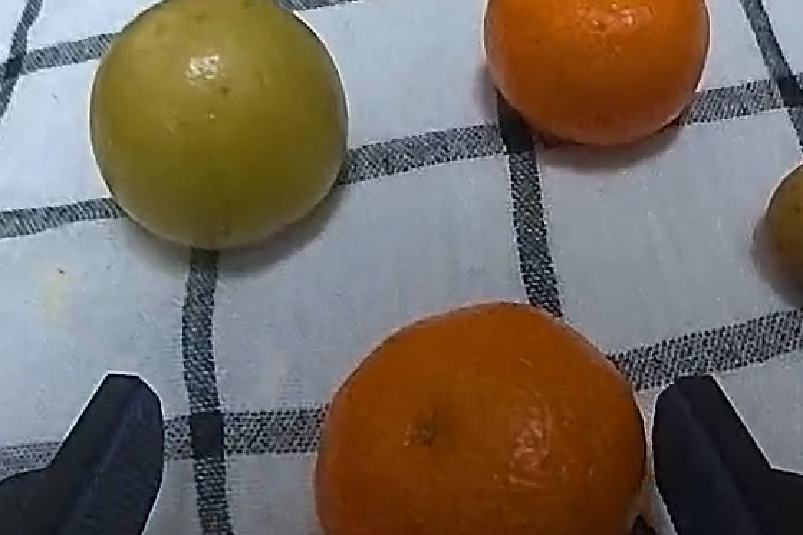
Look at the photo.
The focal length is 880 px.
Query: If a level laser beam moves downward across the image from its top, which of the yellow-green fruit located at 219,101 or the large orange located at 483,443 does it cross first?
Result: the yellow-green fruit
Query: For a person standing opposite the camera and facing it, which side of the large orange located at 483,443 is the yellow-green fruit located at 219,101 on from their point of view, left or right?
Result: right
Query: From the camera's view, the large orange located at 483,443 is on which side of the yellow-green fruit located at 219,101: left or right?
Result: right
